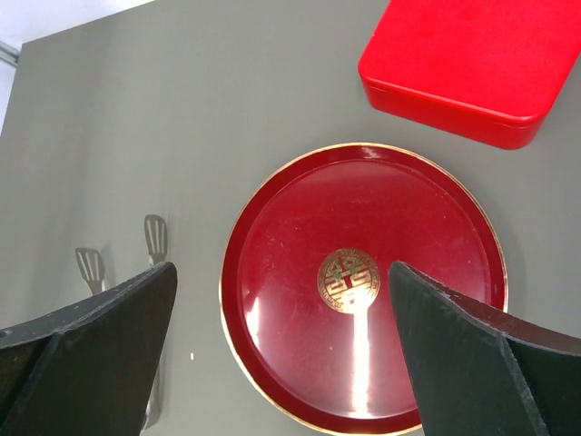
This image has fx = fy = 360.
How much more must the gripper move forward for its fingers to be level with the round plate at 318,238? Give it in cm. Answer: 17.2 cm
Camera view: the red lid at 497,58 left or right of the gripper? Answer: right
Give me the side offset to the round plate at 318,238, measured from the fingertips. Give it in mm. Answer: right: 37 mm
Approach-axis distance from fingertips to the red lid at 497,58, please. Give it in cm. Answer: 23.7 cm
